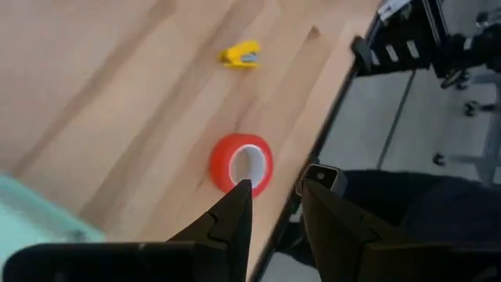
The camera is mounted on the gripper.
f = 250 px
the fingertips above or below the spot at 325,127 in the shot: below
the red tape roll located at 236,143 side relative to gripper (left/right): left
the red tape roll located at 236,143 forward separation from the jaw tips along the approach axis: 12.4cm
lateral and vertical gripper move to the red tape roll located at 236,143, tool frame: left: 2.6cm, down: 2.5cm
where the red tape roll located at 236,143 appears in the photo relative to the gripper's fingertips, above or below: above
